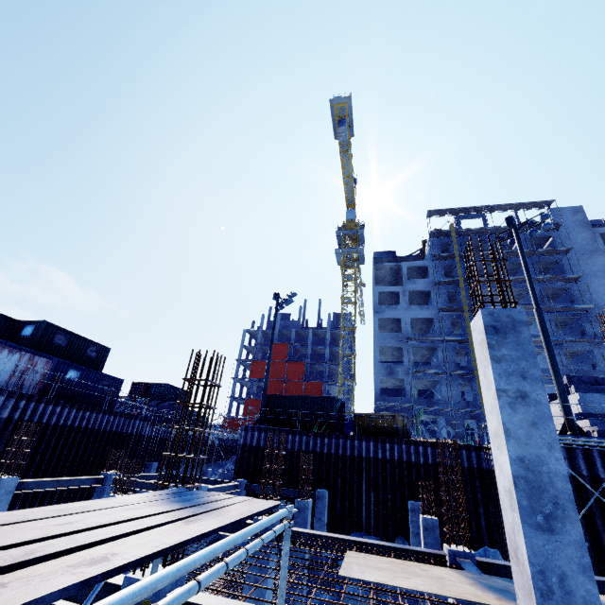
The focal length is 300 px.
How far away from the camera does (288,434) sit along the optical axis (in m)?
21.2

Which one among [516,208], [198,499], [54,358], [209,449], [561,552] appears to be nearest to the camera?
[198,499]

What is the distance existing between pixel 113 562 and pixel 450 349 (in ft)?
132

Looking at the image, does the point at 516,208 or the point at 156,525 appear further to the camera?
the point at 516,208

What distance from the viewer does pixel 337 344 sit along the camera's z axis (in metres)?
74.8

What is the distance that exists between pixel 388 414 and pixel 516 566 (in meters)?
18.7

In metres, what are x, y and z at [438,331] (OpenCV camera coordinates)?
(17.00, 3.61, 37.91)

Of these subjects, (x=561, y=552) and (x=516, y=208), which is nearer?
(x=561, y=552)

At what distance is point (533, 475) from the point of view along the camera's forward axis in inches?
145

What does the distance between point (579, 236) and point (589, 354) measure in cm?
1640

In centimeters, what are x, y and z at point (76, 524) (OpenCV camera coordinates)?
(-135, 133, 181)

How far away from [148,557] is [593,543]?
15.0 m

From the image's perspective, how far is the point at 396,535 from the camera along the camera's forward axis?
17.4 meters

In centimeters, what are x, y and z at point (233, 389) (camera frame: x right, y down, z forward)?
(-1483, 1892, 6544)

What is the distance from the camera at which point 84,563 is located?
4.19 feet

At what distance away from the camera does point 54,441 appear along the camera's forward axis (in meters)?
16.9

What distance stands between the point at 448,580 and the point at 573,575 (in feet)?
10.3

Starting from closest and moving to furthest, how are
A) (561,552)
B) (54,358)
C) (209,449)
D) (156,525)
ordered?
(156,525) < (561,552) < (54,358) < (209,449)

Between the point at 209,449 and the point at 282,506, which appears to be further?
the point at 209,449

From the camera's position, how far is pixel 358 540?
7867 mm

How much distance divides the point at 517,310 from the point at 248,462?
819 inches

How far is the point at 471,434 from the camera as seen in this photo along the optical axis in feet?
107

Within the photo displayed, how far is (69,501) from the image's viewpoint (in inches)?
693
